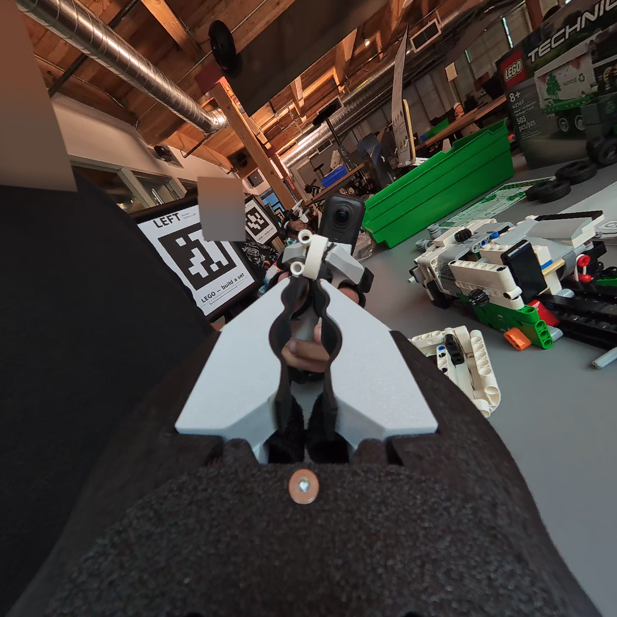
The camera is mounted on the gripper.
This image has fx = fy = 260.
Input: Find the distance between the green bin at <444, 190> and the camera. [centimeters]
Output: Approximately 51.3cm.
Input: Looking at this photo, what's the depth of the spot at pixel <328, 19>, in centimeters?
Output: 321.2cm from the camera.
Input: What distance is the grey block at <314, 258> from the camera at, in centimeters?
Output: Estimated at 14.4cm.
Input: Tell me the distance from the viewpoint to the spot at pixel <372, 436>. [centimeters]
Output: Around 6.4cm.
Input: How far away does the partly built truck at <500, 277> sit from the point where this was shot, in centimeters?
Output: About 16.9cm from the camera.
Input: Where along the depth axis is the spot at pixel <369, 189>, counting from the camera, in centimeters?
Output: Close to 353.2cm.
